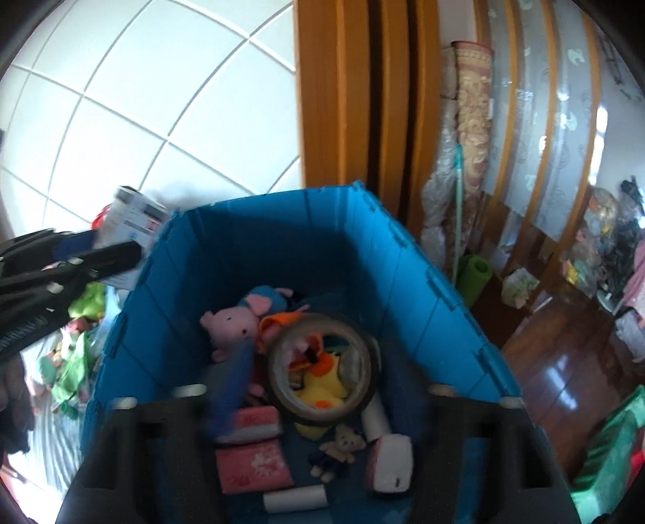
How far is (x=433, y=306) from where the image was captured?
0.923 feet

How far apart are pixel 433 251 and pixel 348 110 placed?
714mm

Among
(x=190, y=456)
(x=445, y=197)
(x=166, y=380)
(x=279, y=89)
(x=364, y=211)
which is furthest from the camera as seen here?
(x=445, y=197)

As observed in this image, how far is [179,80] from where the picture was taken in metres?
0.510

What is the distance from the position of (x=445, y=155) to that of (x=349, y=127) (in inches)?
17.15

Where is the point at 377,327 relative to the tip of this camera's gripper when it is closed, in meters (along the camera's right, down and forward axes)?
(0.108, 0.075, 0.329)

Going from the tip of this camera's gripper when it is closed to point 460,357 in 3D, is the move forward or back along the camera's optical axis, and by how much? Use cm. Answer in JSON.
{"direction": "forward", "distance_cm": 10.1}

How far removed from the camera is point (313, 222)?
55.4cm

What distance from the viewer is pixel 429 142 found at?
767 mm

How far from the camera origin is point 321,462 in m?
0.314

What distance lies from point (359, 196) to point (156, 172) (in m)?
0.690

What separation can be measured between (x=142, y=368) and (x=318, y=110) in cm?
77.2

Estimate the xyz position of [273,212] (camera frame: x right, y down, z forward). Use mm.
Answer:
(-103, -125, 524)

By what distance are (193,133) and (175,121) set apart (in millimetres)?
81

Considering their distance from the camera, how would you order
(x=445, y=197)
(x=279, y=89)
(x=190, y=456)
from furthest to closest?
1. (x=445, y=197)
2. (x=279, y=89)
3. (x=190, y=456)

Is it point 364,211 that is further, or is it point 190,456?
point 364,211

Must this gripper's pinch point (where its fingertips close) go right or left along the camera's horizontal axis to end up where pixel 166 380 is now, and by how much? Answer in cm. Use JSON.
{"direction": "left", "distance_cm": 22.4}

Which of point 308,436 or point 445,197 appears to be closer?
point 308,436

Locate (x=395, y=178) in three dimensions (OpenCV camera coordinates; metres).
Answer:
(0.273, -0.332, 0.829)

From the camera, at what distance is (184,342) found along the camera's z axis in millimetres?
369

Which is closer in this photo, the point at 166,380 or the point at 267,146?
the point at 166,380

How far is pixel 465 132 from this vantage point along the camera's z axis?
0.773m

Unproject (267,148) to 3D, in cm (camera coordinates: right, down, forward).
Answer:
(-17.9, -41.3, 76.2)

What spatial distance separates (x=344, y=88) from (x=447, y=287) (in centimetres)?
65.5

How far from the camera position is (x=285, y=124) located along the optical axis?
28.46 inches

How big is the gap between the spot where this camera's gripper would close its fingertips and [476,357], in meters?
0.183

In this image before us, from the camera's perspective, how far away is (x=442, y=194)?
89.5cm
